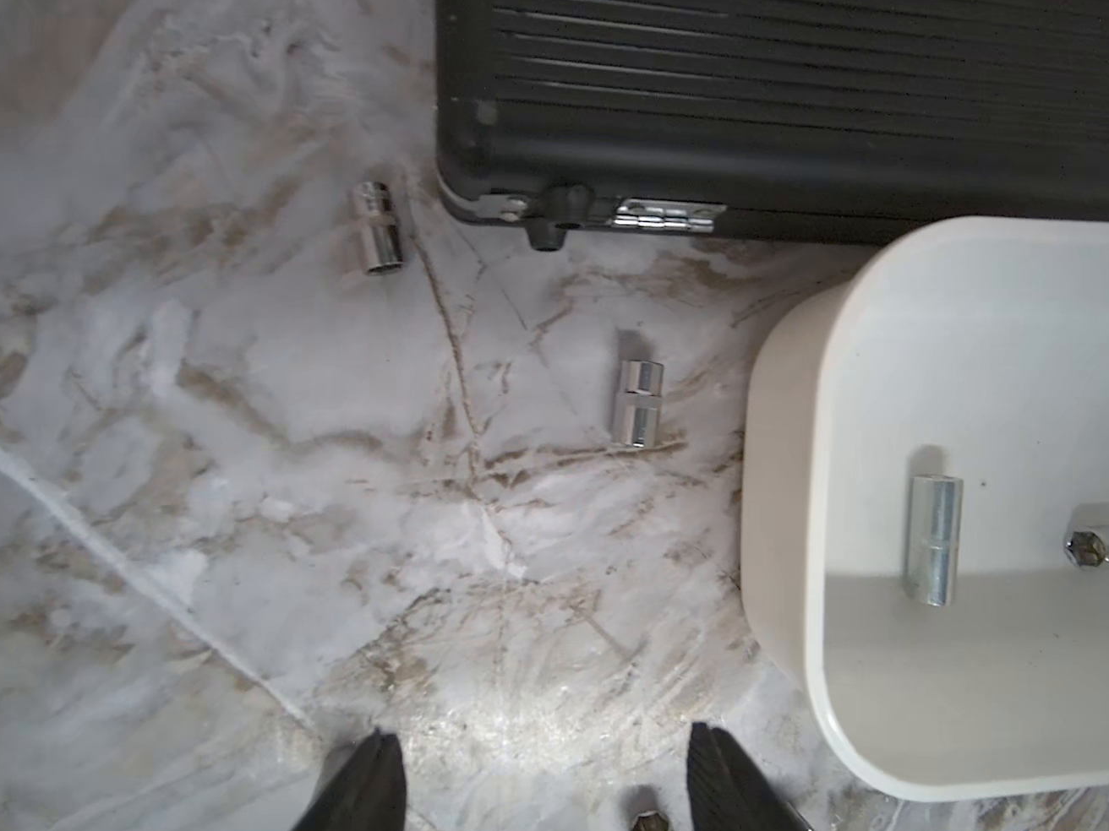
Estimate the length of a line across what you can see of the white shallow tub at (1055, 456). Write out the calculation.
Actual span ≈ 16.3 cm
Endpoints: (1055, 222), (1055, 788)
Span in the image = 788 - 222 = 566 px
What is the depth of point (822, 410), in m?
0.157
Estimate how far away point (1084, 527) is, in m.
0.246
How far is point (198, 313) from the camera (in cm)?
19.1
